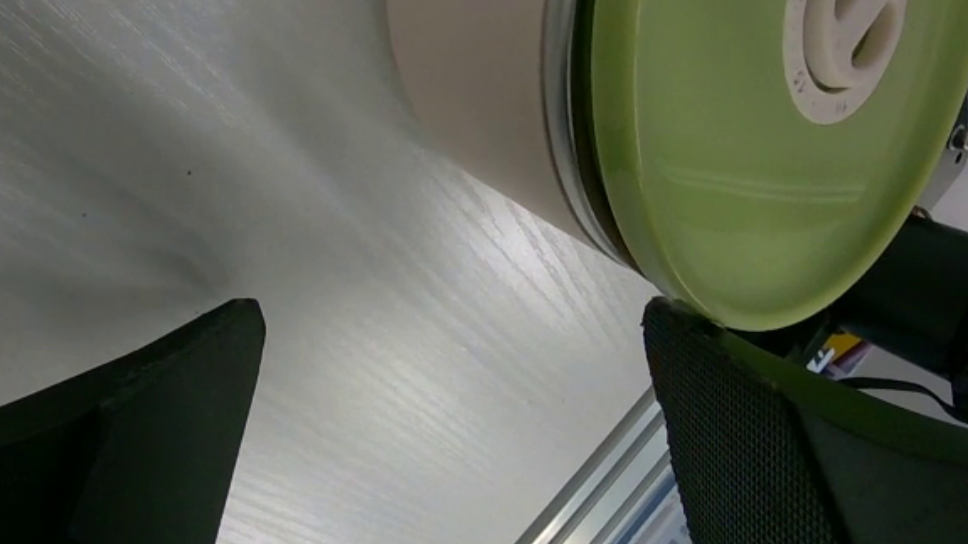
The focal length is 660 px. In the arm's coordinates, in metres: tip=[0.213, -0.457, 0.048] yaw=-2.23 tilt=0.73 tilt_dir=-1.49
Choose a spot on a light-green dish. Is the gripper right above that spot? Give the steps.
Light-green dish: pixel (755, 211)
Where the gripper would land: (382, 264)
Gap right in the picture ≈ 0.040 m
Gap up in the picture ≈ 0.031 m
Picture right, in the arm's axes = (cos(yaw), sin(yaw)) = (cos(-2.23), sin(-2.23)) = (-0.612, -0.790)
Picture up, in the arm's axes = (-sin(yaw), cos(yaw)) = (0.790, -0.612)
Move = gap right · picture right + gap up · picture up = 0.040 · (-0.612, -0.790) + 0.031 · (0.790, -0.612) = (0.000, -0.051) m
Goal = tip + move = (0.213, -0.457) + (0.000, -0.051) = (0.213, -0.508) m
Distance to move = √(0.000² + (-0.051)²) = 0.051 m
Lined up (within 0.02 m)? 0.051 ≥ 0.02, so no
